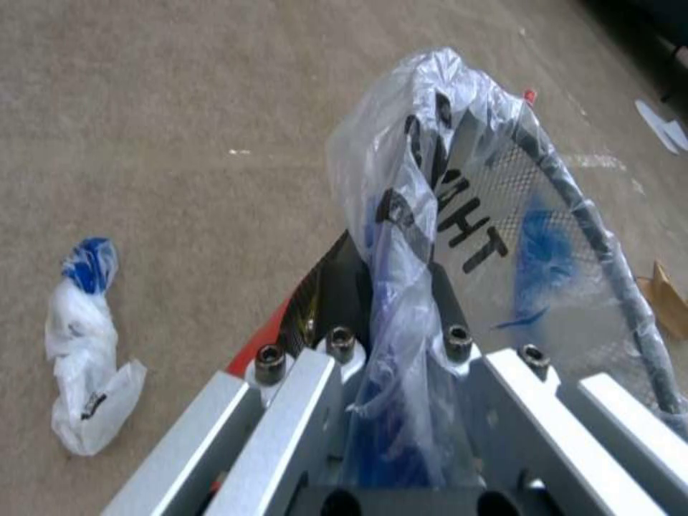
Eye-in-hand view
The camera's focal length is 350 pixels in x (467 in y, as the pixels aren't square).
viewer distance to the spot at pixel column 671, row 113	69 in
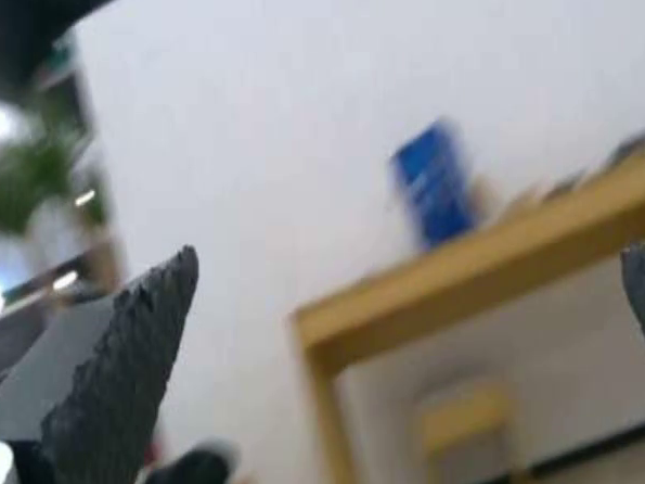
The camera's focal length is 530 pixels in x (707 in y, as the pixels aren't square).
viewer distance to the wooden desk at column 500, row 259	69 in
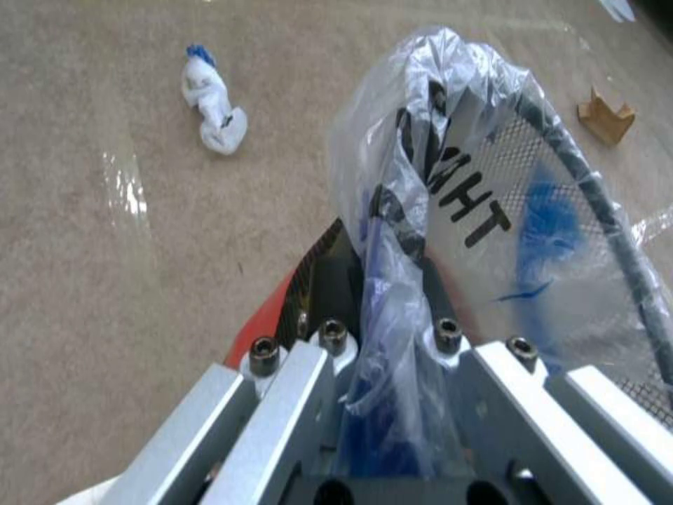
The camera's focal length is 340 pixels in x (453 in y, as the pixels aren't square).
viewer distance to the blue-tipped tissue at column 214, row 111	21 in
